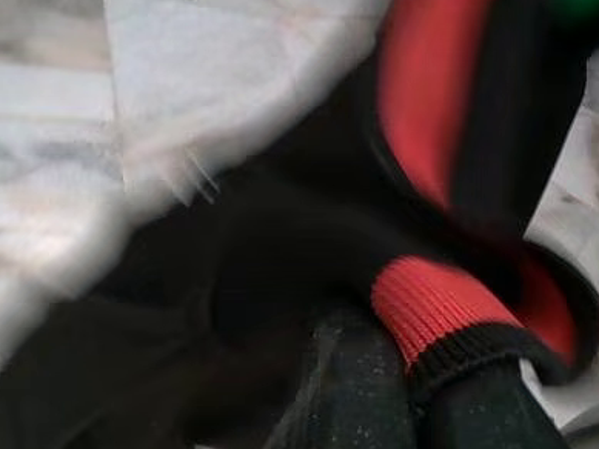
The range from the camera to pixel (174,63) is 44.1 inches.
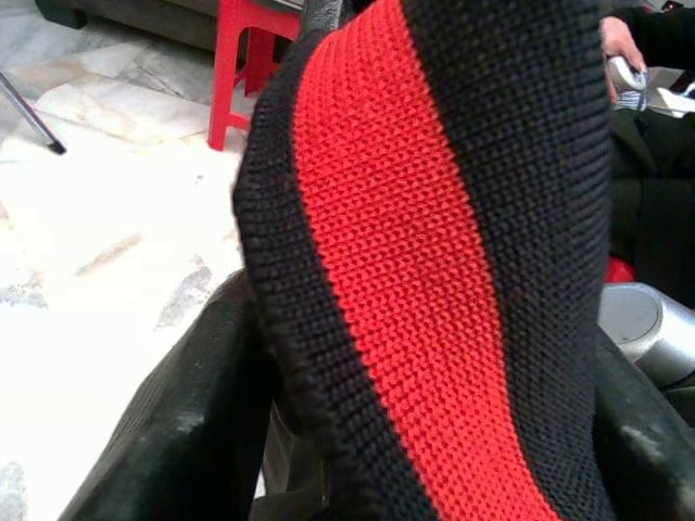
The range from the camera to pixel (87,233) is 38.7 inches.
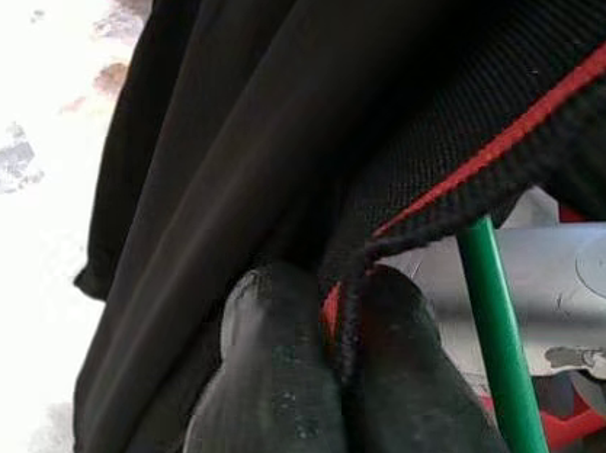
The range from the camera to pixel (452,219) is 2.5 inches.
